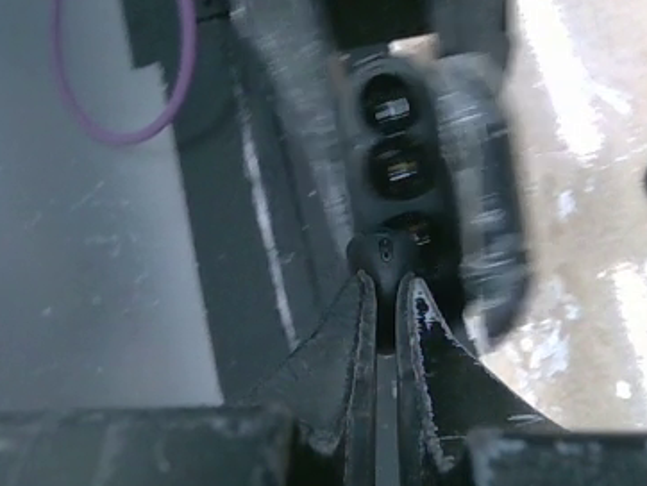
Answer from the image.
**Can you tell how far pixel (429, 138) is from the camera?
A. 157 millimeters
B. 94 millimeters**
A. 157 millimeters

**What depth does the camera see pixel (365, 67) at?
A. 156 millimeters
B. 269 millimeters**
A. 156 millimeters

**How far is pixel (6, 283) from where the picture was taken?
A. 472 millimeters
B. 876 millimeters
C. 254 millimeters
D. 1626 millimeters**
A. 472 millimeters

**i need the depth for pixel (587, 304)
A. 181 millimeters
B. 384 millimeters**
B. 384 millimeters

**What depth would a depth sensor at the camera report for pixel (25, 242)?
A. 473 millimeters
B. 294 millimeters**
A. 473 millimeters

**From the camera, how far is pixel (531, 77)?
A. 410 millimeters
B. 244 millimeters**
A. 410 millimeters

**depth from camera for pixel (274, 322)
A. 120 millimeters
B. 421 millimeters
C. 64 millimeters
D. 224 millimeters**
B. 421 millimeters

